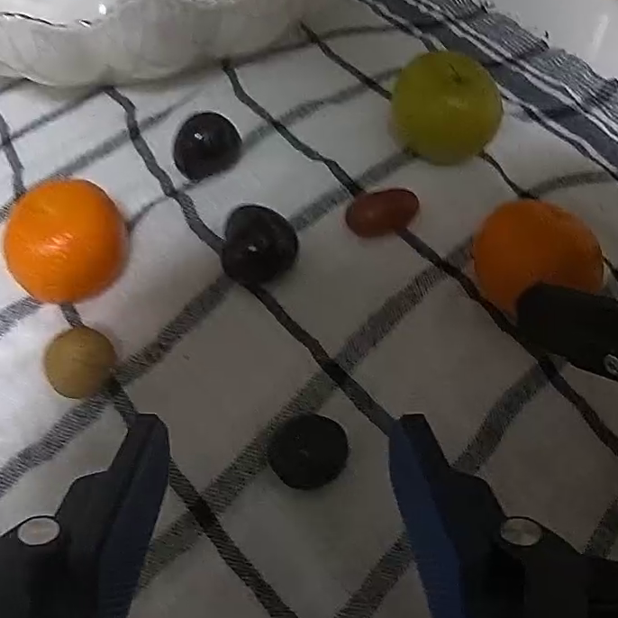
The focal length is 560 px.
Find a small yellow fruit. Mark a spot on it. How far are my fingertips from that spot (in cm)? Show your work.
Where the fingertips would meet: at (277, 429), depth ≈ 13.1 cm
Small yellow fruit: at (82, 354), depth ≈ 15.9 cm
Ahead = object depth − fingertip depth = 15.9 − 13.1 = 2.8 cm
Right of the fingertips ≈ -5.9 cm
Down from the fingertips ≈ -1.4 cm
Distance = √(ahead² + right² + down²) = √(2.8² + (-5.9)² + (-1.4)²) = 6.7 cm
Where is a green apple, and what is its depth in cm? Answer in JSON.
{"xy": [447, 110], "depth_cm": 20.4}
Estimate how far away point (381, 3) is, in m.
0.33
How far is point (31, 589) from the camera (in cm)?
6.2
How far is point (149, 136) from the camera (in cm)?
24.6
